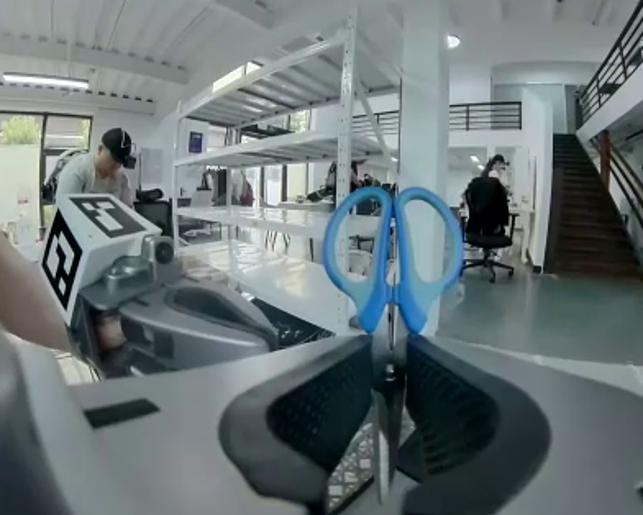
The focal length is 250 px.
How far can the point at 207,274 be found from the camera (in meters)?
1.325

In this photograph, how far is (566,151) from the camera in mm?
3211

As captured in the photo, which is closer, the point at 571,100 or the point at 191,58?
the point at 191,58

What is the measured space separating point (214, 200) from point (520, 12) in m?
8.509

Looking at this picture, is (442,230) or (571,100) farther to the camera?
(571,100)

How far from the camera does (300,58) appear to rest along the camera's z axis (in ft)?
3.192

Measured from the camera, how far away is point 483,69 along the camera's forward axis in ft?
14.723

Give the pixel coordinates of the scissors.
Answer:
(391, 255)

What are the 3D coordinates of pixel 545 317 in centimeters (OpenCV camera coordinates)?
(161.8, 53.5, 136.6)

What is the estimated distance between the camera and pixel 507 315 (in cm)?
152.6

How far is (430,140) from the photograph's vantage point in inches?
42.75

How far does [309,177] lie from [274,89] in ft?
21.777

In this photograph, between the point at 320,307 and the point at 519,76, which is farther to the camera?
the point at 519,76

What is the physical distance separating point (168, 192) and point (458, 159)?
7.078 meters

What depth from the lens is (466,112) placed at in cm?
508.8

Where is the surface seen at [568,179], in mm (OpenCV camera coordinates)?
(4233, -1247, 2755)

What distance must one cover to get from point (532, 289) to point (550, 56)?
21.304 ft

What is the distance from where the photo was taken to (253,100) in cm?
163.7
